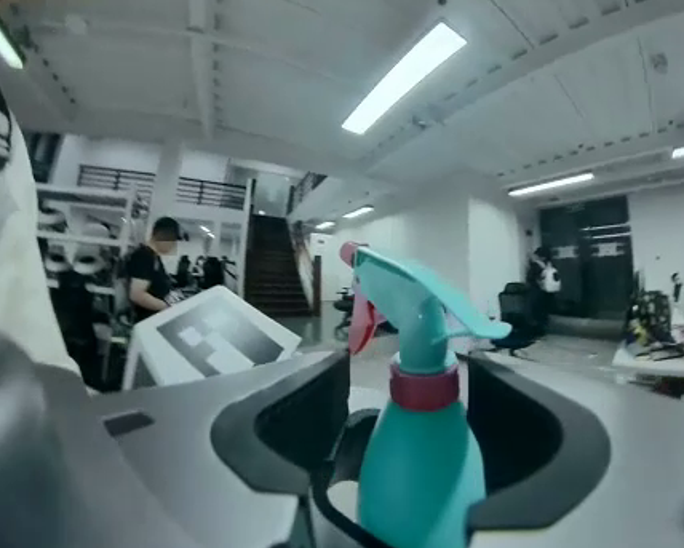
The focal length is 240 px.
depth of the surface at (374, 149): 3.0 m
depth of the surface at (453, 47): 0.8 m
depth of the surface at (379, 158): 2.9 m
